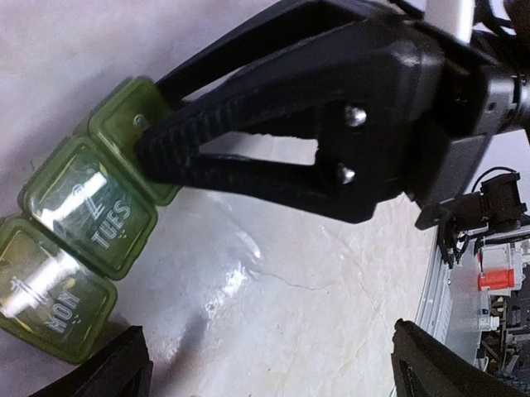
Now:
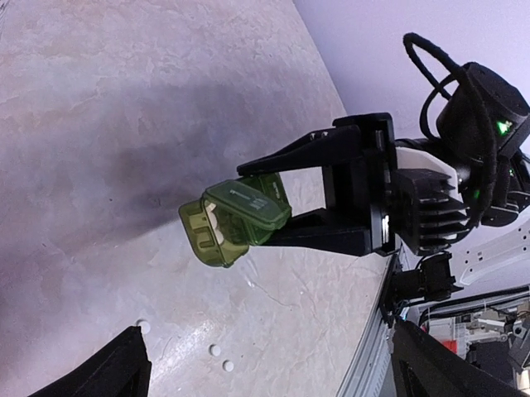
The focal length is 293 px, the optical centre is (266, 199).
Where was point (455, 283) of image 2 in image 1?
[526, 211]
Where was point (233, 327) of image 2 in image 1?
[227, 357]
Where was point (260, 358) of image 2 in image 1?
[282, 386]
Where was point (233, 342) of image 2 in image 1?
[230, 382]
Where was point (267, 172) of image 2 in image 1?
moved
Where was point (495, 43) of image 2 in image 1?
out of view
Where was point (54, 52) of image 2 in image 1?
out of view
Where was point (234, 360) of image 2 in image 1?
out of view
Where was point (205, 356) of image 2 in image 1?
out of view
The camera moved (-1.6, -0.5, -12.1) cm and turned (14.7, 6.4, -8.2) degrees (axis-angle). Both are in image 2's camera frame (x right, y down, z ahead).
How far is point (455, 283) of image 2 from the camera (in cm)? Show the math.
Same point in image 1: (526, 211)
Lens distortion: too large to triangulate
Depth by eye ≈ 44.6 cm
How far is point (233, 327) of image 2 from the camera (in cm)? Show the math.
Same point in image 1: (227, 357)
Lens distortion: too large to triangulate
Depth by eye ≈ 21.6 cm
